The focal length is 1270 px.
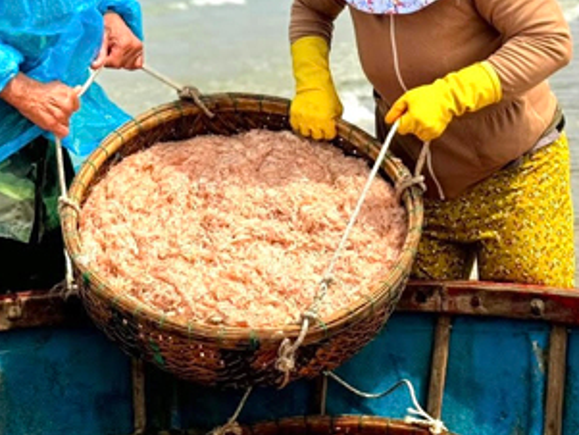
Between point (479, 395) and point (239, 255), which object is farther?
point (479, 395)

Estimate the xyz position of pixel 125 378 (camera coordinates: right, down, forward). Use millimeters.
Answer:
(-377, 370, 2929)

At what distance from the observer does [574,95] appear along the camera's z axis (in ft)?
38.0

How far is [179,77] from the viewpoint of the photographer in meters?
15.1

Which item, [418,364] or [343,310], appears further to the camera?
[418,364]

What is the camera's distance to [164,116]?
2865 millimetres

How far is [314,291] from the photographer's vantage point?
8.04 ft

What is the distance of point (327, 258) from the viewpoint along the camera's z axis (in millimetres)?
2554

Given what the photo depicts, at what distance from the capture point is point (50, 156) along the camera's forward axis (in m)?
2.95

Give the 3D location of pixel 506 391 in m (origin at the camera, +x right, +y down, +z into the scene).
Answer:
(0.50, 0.40, 3.00)

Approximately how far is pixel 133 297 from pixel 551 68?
98 cm

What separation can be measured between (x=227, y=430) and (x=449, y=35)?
98cm

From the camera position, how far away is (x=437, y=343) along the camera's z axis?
300 centimetres

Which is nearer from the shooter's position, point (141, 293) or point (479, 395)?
point (141, 293)

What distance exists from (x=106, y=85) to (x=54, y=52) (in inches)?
407

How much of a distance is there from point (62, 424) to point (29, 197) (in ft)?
1.72

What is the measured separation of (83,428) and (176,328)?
72 centimetres

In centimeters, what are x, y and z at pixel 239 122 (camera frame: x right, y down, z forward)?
(-12, -23, 299)

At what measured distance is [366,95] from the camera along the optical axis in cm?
1179

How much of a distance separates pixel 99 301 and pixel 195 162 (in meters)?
0.49

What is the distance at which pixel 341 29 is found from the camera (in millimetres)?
20012
